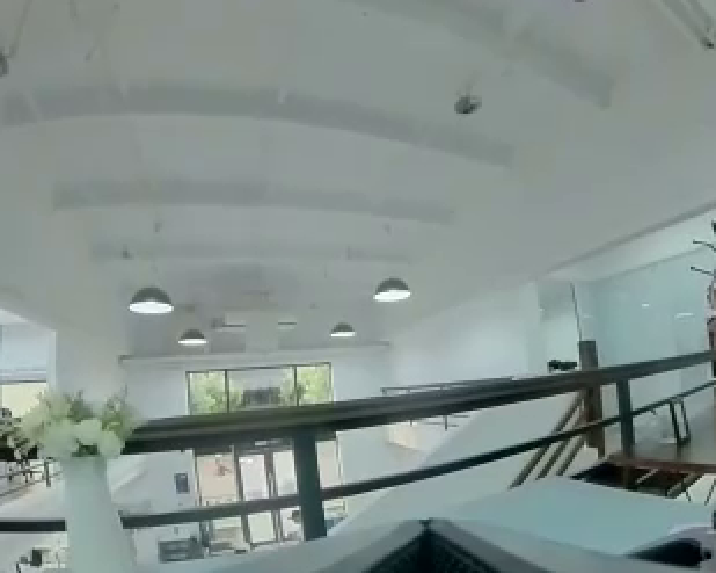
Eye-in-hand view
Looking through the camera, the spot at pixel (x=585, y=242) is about 3.16 m away.
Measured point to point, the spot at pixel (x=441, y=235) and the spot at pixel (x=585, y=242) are 2.70 m apart.
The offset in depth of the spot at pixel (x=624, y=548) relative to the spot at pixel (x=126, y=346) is -5.25 m.
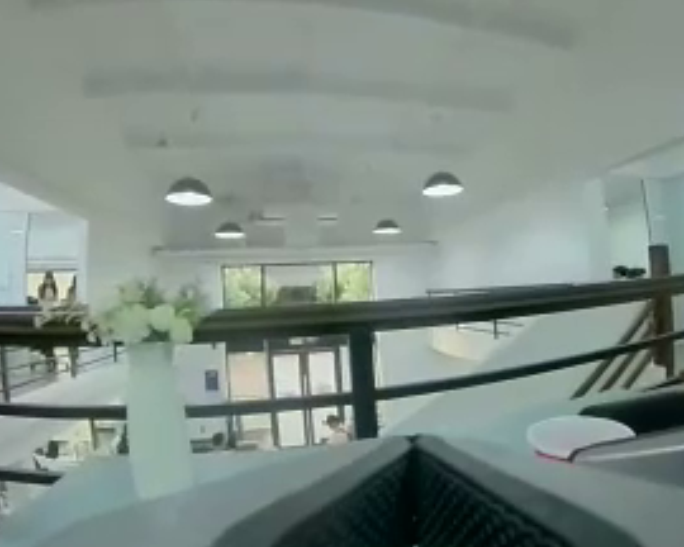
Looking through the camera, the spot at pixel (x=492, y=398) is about 2.51 m away.
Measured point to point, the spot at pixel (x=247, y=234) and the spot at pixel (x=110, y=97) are 3.03 m apart.
